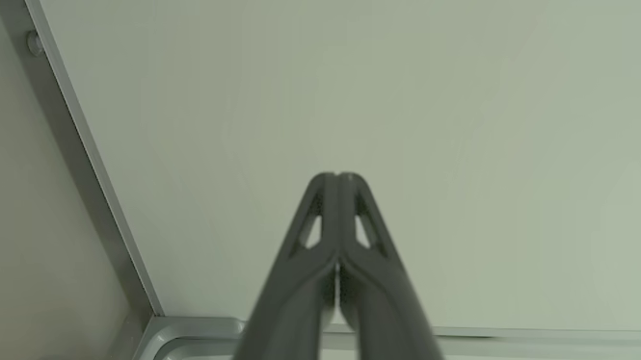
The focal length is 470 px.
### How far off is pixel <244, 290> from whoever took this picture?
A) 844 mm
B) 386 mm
A

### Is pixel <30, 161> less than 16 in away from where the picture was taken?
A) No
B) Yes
A

